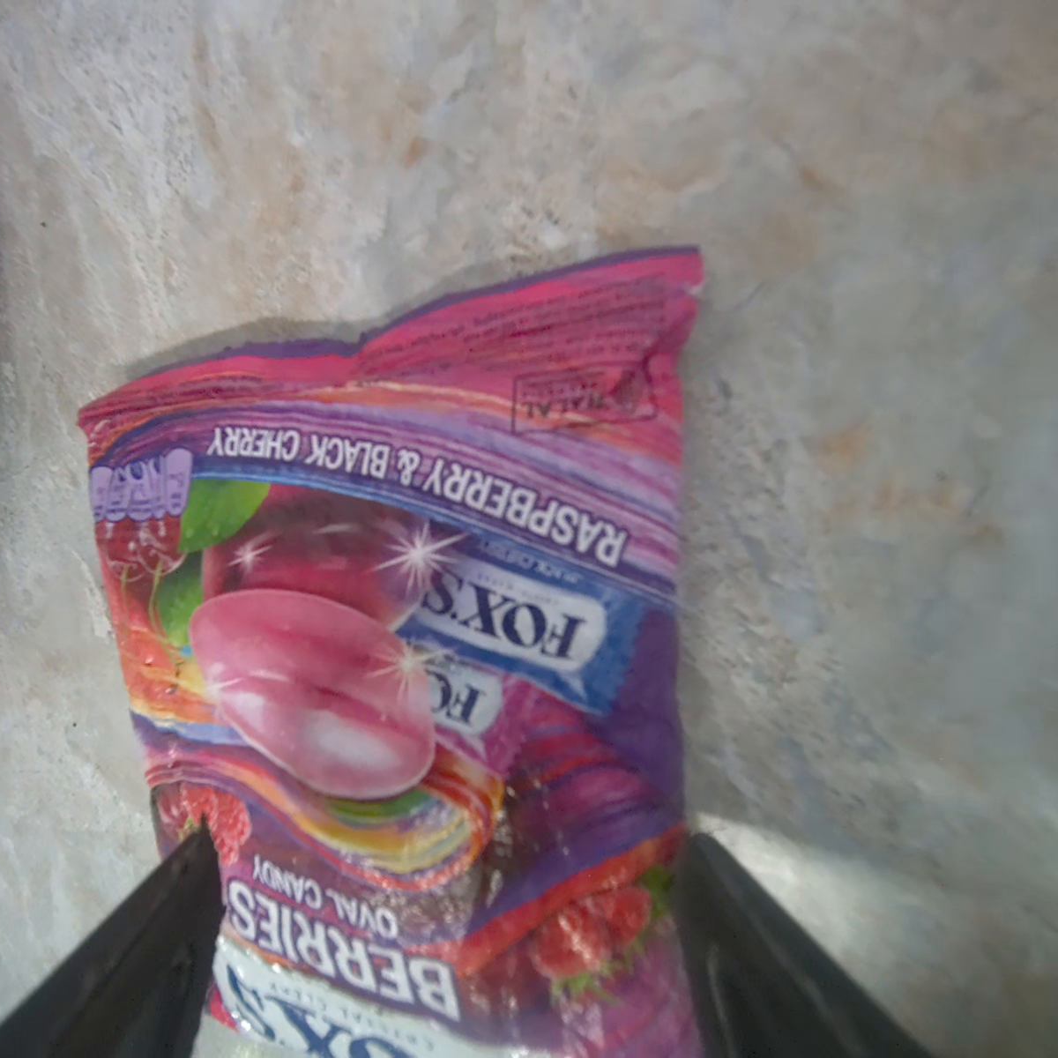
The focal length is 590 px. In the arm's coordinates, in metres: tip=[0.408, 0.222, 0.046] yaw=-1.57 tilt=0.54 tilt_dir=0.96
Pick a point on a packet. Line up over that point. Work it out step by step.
Packet: at (384, 519)
Spot straight below the gripper: (442, 869)
Offset right in the image: about -0.010 m
Offset up in the image: about 0.052 m
Image right, in the arm's axes = (cos(yaw), sin(yaw)) = (cos(-1.57), sin(-1.57)) = (0.001, -1.000)
Image up, in the arm's axes = (-sin(yaw), cos(yaw)) = (1.000, 0.001)
Move = offset right * image right + offset up * image up = -0.010 * (0.001, -1.000) + 0.052 * (1.000, 0.001) = (0.052, 0.010) m
Goal = tip + move = (0.408, 0.222) + (0.052, 0.010) = (0.460, 0.232) m
Length of the move = sqrt(0.052^2 + 0.010^2) = 0.053 m
Lined up before the move (within 0.02 m)? 0.053 >= 0.02, so no
